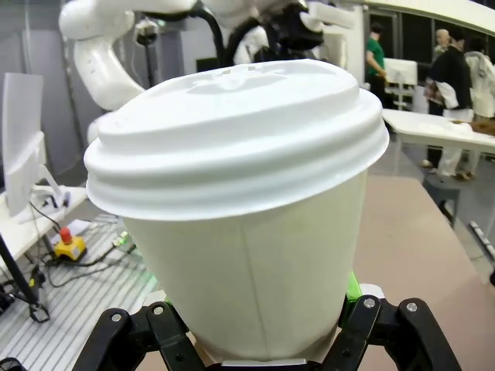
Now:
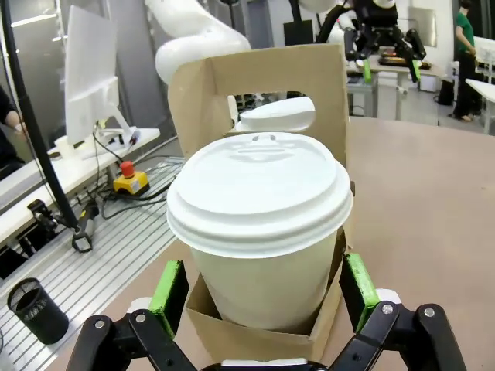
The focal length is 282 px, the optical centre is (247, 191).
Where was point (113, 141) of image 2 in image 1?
[46, 203]
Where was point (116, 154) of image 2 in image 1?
[52, 219]
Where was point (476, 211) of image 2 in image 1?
[385, 257]
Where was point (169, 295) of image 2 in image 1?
on the gripper
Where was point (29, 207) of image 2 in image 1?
out of view
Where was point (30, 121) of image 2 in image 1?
out of view
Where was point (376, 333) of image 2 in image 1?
on the gripper
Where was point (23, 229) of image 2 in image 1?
out of view
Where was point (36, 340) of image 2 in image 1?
out of view
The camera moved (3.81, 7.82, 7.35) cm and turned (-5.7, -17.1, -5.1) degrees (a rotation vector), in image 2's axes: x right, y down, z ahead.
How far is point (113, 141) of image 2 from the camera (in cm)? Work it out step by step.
Match in image 1: (46, 203)
Lens distortion: too large to triangulate
Estimated depth: about 89.8 cm
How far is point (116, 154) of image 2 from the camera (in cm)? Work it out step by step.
Match in image 1: (52, 219)
Lens distortion: too large to triangulate
Estimated depth: about 79.7 cm
